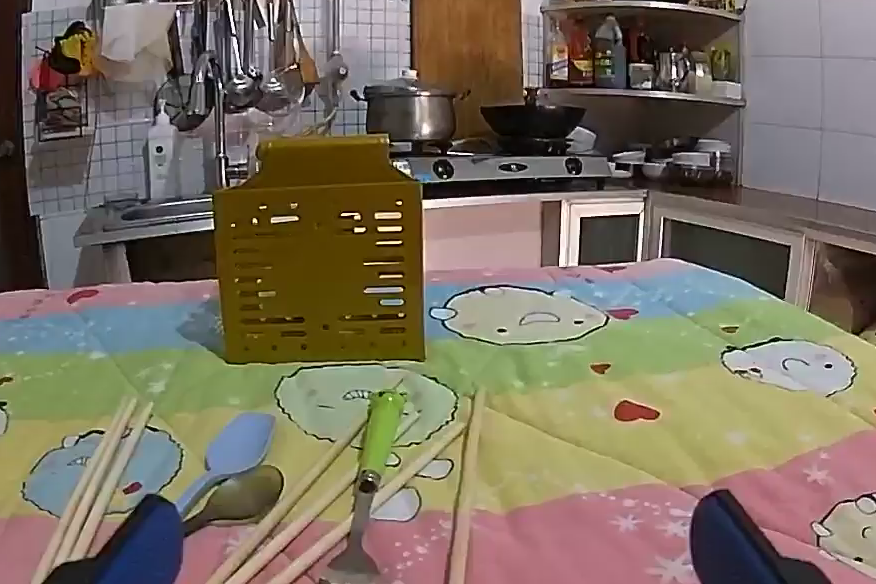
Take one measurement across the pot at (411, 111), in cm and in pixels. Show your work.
True span ~ 28.6 cm
Edges: (353, 92), (454, 123)
Span in pixels = sqrt((454 - 353)**2 + (123 - 92)**2) = 106 px
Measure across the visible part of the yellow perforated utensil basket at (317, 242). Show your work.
True span ~ 15.1 cm
Edges: (215, 252), (422, 246)
Span in pixels = sqrt((422 - 215)**2 + (252 - 246)**2) = 207 px
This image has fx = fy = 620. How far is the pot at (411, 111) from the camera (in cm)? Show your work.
Distance = focal length * true span / span in pixels = 620 * 28.6 / 106 = 167.3 cm
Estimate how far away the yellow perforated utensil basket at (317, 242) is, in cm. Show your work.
Distance = focal length * true span / span in pixels = 620 * 15.1 / 207 = 45.2 cm
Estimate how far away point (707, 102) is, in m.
2.079
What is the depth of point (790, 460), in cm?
28.0
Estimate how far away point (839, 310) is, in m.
1.311
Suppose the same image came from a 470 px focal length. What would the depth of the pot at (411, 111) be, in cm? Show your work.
Distance = focal length * true span / span in pixels = 470 * 28.6 / 106 = 126.8 cm
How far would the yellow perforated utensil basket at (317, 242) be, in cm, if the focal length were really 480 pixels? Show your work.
Distance = focal length * true span / span in pixels = 480 * 15.1 / 207 = 35.0 cm
